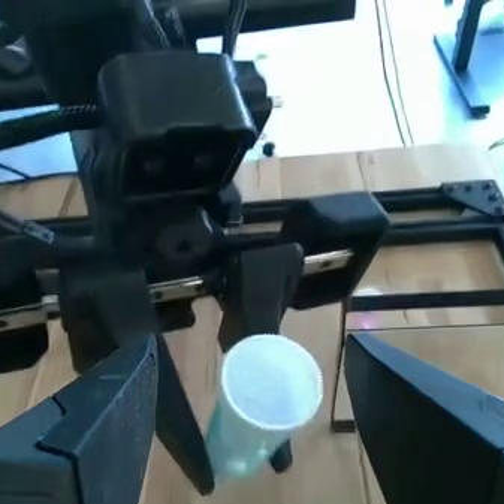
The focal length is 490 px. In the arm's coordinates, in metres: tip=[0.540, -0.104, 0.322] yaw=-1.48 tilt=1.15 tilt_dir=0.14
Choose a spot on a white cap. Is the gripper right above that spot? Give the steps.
White cap: at (271, 376)
Spot straight below the gripper: (265, 407)
Error right in the picture: about 0.003 m
Error up in the picture: about 0.010 m
Picture right, in the arm's axes = (cos(yaw), sin(yaw)) = (cos(-1.48), sin(-1.48)) = (0.091, -0.996)
Picture up, in the arm's axes = (-sin(yaw), cos(yaw)) = (0.996, 0.091)
Move = error right * picture right + error up * picture up = 0.003 * (0.091, -0.996) + 0.010 * (0.996, 0.091) = (0.010, -0.002) m
Goal = tip + move = (0.540, -0.104) + (0.010, -0.002) = (0.550, -0.106) m
Length of the move = sqrt(0.010^2 + (-0.002)^2) = 0.010 m
Lined up (within 0.02 m)? 0.010 < 0.02, so yes
